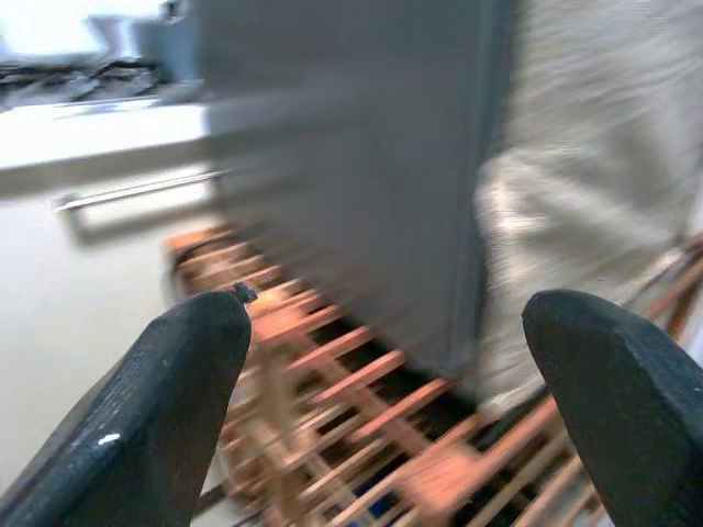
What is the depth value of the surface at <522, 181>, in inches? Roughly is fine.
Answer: 11 in
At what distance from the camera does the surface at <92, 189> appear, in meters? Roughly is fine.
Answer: 0.54 m
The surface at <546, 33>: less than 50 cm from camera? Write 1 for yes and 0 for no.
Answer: 1
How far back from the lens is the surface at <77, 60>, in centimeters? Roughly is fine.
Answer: 78 cm
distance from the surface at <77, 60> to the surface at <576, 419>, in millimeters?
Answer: 951 mm
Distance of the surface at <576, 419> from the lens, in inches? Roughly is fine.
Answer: 3 in
